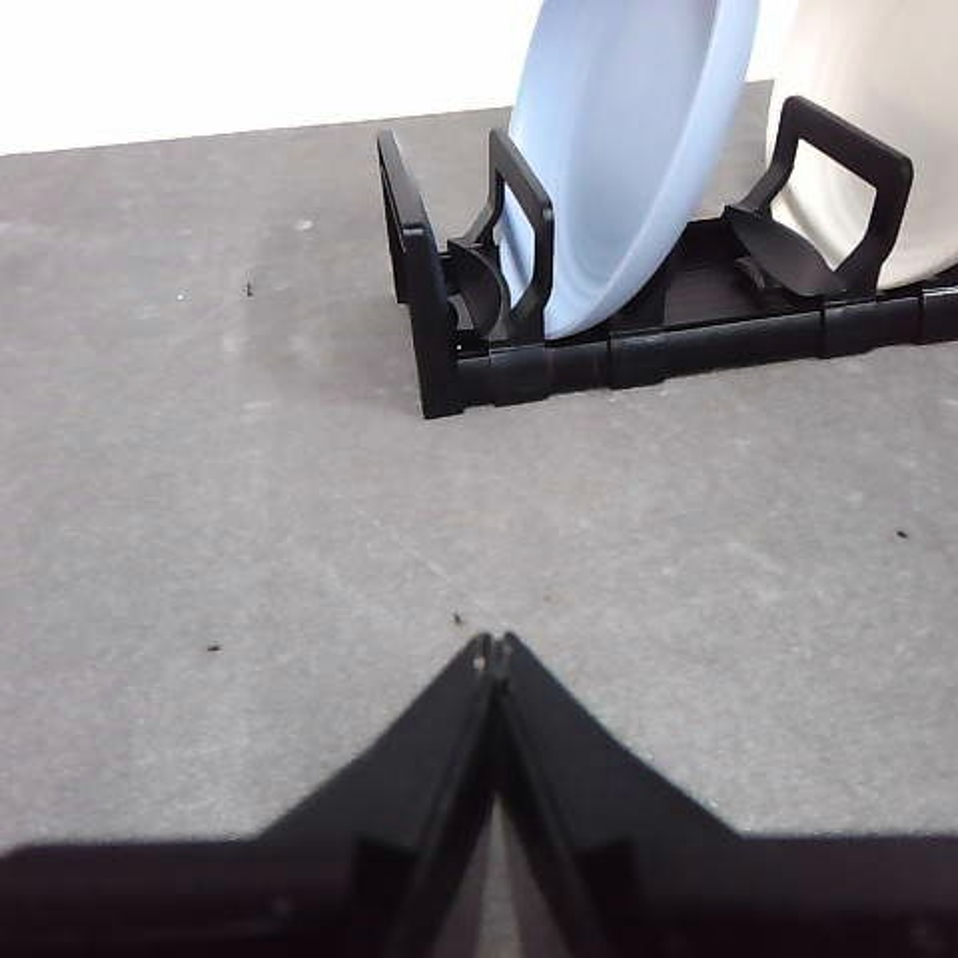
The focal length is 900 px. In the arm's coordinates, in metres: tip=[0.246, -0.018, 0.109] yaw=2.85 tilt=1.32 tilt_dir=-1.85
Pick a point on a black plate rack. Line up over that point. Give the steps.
Black plate rack: at (743, 294)
Where the gripper would land: below the image
Error right in the image ~ 0.112 m
Error up in the image ~ 0.312 m
Image right, in the arm's axes = (cos(yaw), sin(yaw)) = (cos(2.85), sin(2.85)) = (-0.958, 0.287)
Image up, in the arm's axes = (-sin(yaw), cos(yaw)) = (-0.287, -0.958)
Move = error right * image right + error up * image up = 0.112 * (-0.958, 0.287) + 0.312 * (-0.287, -0.958) = (-0.197, -0.267) m
New position = tip + move = (0.246, -0.018) + (-0.197, -0.267) = (0.049, -0.285) m
Distance to move = sqrt((-0.197)**2 + (-0.267)**2) = 0.332 m
Lined up before the move (within 0.02 m)? 0.332 >= 0.02, so no
